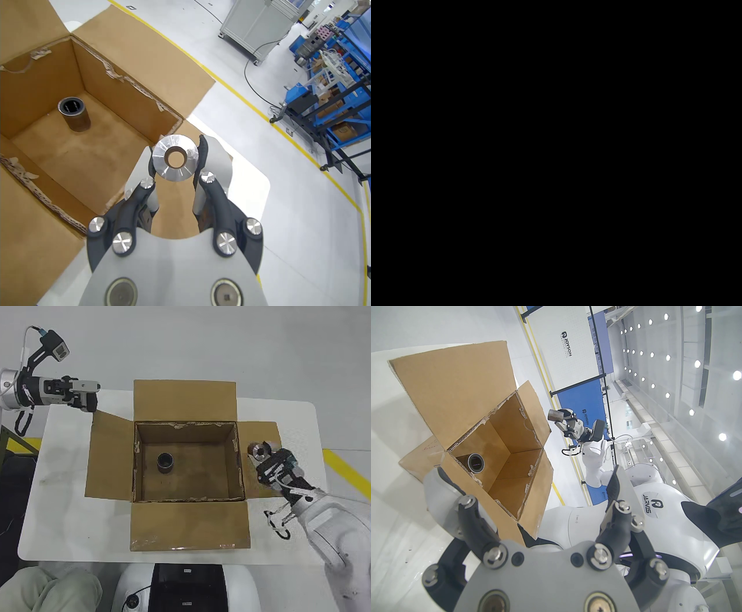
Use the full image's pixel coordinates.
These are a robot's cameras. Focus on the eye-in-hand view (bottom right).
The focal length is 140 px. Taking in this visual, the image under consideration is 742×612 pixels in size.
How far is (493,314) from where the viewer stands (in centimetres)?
156.7

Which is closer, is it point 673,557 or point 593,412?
point 673,557

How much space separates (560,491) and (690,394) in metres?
5.094

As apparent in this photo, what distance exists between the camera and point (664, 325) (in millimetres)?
3876

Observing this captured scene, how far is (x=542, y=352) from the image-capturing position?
251.0 centimetres

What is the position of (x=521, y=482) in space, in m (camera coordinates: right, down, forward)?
(-0.086, 0.066, 0.438)

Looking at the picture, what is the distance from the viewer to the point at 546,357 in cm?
254.1

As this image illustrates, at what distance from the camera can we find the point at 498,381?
0.314 m

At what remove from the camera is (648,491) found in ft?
1.510

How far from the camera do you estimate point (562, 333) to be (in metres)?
2.245

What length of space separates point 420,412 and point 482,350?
17.5cm

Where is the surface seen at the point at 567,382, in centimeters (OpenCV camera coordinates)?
(38.3, -157.2, 272.4)

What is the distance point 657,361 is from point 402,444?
720.5 cm

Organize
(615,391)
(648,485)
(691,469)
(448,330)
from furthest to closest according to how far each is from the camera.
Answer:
(615,391) > (691,469) > (448,330) > (648,485)

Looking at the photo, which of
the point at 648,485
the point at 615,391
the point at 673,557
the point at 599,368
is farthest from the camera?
the point at 615,391

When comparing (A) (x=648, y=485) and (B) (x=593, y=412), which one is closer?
(A) (x=648, y=485)

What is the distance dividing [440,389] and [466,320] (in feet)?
5.608

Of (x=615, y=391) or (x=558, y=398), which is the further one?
(x=615, y=391)

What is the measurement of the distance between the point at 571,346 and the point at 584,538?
2.910 metres

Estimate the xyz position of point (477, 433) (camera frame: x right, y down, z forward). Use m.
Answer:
(-0.230, -0.090, 0.442)

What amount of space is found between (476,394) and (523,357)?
250.5 centimetres

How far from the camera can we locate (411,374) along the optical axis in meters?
0.143

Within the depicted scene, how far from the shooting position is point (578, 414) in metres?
3.035
